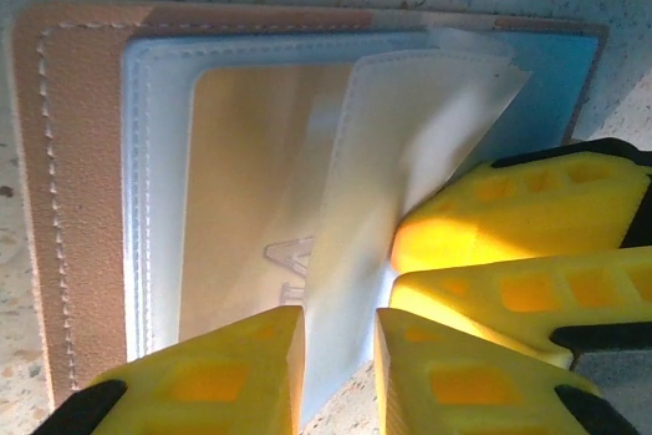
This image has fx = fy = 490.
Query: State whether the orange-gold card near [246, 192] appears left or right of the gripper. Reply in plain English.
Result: To line up with the orange-gold card near [246, 192], the gripper must shift left.
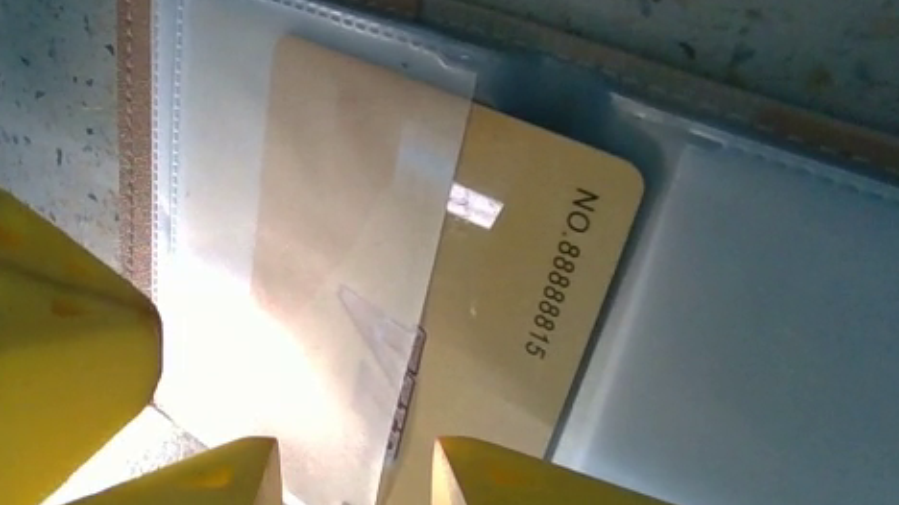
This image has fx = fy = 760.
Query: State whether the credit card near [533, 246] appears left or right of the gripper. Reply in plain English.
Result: To line up with the credit card near [533, 246], the gripper must shift right.
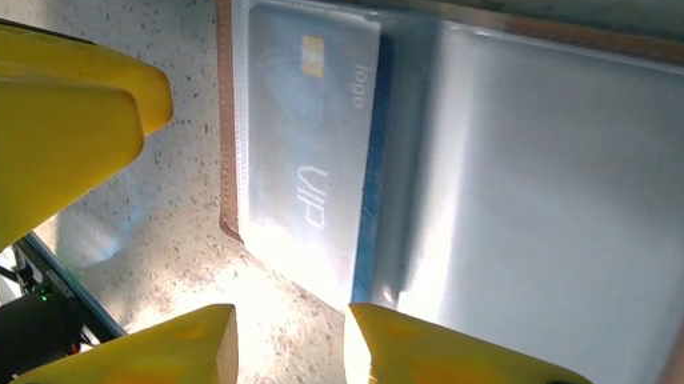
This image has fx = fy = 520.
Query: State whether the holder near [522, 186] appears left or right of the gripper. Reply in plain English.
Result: To line up with the holder near [522, 186], the gripper must shift right.
